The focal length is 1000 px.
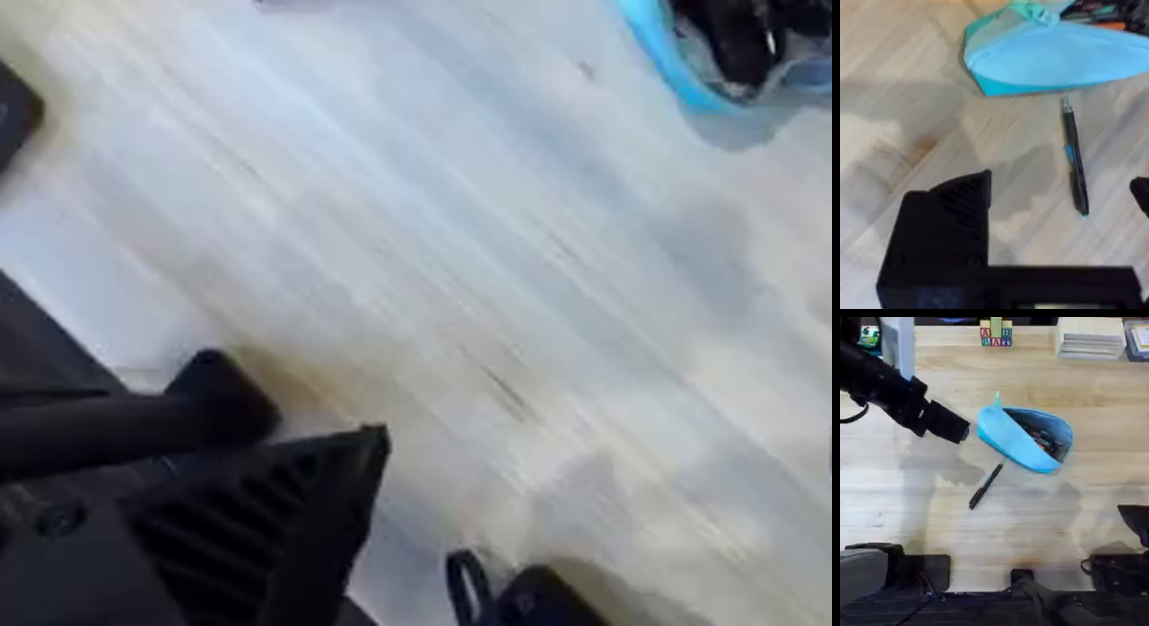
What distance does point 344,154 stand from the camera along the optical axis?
0.450m

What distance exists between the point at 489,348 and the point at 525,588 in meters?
0.102

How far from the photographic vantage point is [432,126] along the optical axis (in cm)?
43.9

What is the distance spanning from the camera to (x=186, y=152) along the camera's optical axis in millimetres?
472

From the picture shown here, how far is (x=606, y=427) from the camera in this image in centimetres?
41.1

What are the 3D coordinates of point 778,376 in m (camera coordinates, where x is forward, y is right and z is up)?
(0.391, 0.148, -0.025)

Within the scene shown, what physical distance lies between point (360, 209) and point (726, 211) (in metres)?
0.157

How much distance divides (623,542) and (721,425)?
0.211ft

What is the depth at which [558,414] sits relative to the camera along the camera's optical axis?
41.7cm

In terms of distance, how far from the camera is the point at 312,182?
0.454m

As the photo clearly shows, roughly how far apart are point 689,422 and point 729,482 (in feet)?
0.099

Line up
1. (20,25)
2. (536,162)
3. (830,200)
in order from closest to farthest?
(830,200) < (536,162) < (20,25)

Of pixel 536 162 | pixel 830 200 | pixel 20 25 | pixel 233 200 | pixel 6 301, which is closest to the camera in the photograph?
pixel 830 200

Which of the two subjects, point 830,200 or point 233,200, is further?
point 233,200

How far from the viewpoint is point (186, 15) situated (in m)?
0.475

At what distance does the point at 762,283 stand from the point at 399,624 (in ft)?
0.698

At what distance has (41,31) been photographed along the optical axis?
49.5 centimetres

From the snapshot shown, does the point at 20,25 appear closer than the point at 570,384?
No

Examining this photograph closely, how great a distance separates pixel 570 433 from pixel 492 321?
0.058 metres

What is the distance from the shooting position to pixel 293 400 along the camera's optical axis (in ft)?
1.485

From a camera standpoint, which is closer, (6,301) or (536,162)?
(536,162)

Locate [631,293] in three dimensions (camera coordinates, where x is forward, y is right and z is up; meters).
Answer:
(0.411, 0.090, 0.008)

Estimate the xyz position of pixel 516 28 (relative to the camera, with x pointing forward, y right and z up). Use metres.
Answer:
(0.430, 0.044, 0.121)
